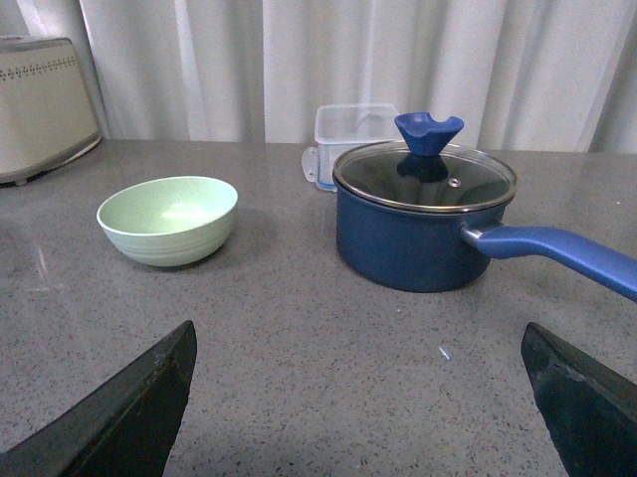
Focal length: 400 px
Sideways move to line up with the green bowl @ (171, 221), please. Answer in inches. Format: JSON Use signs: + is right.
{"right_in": -7.0}

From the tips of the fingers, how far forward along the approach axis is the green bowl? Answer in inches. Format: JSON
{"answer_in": 12.8}

